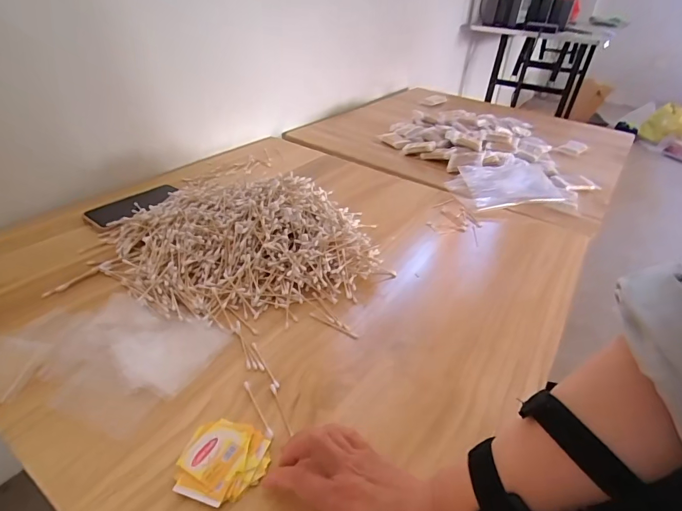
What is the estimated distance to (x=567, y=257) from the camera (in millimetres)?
675

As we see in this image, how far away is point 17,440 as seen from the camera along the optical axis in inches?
13.99

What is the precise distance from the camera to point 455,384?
17.17 inches

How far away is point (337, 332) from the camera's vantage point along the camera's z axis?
1.614 feet

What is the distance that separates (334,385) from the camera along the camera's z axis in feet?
1.40

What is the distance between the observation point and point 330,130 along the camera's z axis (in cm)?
115.8

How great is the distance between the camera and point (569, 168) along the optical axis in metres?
1.01

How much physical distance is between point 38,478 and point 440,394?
1.227 feet

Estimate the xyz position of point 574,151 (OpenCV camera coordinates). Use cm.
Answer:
(66.3, -29.7, 111.3)

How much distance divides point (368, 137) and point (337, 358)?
82.6 cm

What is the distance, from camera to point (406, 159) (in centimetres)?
101.3

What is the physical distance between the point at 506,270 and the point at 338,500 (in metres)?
0.47

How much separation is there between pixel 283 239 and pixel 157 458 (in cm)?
31.0

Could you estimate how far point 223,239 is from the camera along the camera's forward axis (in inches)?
22.51

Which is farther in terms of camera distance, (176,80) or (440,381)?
(176,80)

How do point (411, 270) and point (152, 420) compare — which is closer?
point (152, 420)

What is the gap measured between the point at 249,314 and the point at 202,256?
0.12 m

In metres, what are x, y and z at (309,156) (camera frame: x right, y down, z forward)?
(-0.081, -0.255, 1.006)

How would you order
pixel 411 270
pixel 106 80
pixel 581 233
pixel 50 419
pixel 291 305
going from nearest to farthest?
pixel 50 419
pixel 291 305
pixel 411 270
pixel 581 233
pixel 106 80

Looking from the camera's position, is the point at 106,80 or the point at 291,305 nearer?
the point at 291,305

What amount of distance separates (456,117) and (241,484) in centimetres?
111.0

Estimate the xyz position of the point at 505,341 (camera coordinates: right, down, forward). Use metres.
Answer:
(0.209, 0.110, 0.499)

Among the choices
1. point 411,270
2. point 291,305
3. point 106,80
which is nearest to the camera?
point 291,305
